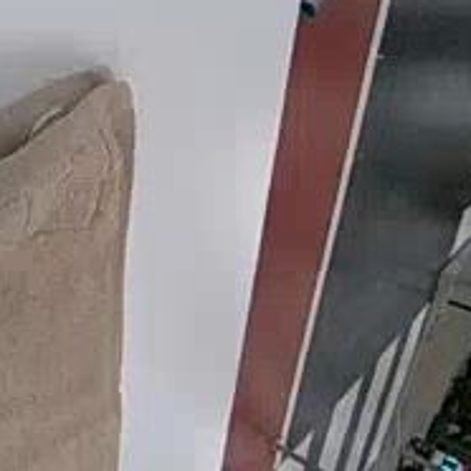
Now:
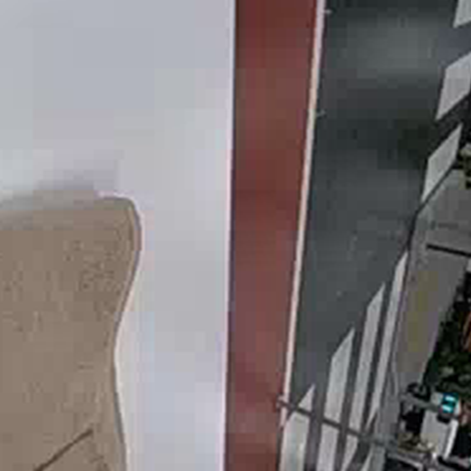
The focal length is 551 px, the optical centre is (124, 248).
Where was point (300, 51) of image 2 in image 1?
[347, 92]
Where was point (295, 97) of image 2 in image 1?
[335, 137]
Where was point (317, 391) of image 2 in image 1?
[315, 439]
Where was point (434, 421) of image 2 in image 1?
out of view
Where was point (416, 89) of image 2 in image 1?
[461, 140]
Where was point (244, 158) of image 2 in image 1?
[274, 194]
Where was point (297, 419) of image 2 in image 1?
[291, 465]
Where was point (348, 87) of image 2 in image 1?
[391, 132]
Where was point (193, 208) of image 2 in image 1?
[211, 302]
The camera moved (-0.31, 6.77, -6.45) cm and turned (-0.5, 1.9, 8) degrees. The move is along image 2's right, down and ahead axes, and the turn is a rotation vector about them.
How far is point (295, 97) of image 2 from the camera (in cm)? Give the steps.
In image 1: (335, 137)
Lens distortion: small
Without the rotation = (335, 137) rotated by (0.5, -1.9, -8) degrees = (297, 107)
Disparity in y = 107 - 97 = 10 px
Pixels from centre = 107 - 248 = -141 px
Depth = (focal length * move down - pixels from centre * move ahead) / disparity = (551 * 6.77 - (-141) * (-6.45)) / 10 = (3730.27 - 909.45) / 10 = 2820.82 / 10 = 282.1 cm
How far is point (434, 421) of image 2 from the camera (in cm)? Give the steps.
In image 1: out of view, so can't triangulate
Depth ~ 719.3 cm
